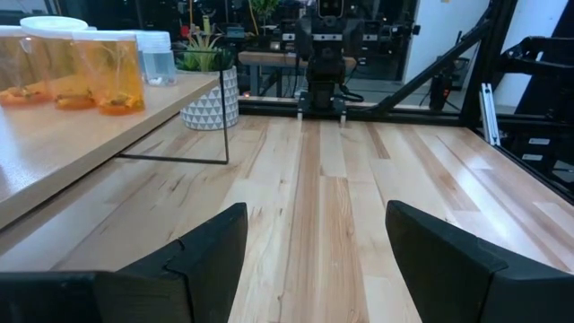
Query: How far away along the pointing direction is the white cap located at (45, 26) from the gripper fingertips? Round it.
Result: 7 inches.
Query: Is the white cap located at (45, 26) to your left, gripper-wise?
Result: Yes.
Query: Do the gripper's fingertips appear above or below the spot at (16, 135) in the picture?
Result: Below.
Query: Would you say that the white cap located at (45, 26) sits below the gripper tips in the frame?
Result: No.
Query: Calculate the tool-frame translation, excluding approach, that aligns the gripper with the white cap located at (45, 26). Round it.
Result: Left: 8 inches, up: 3 inches.
